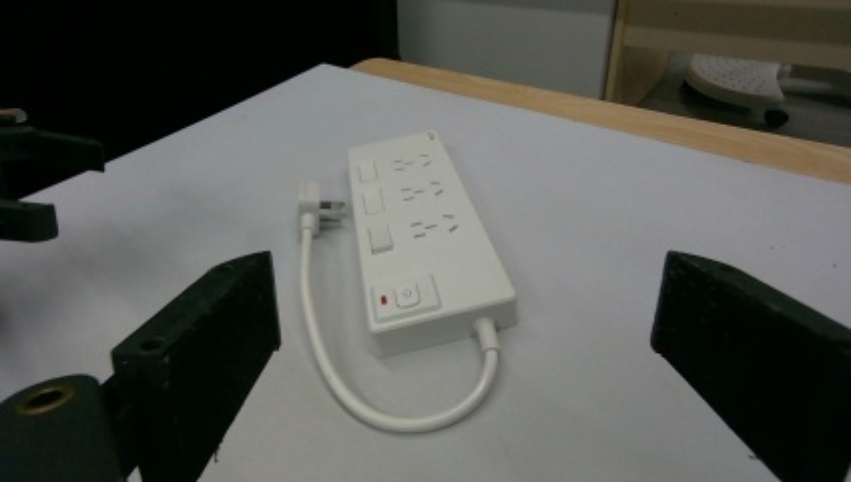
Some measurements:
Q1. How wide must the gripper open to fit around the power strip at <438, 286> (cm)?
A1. 8.4 cm or so.

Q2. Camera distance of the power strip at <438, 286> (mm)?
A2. About 258 mm.

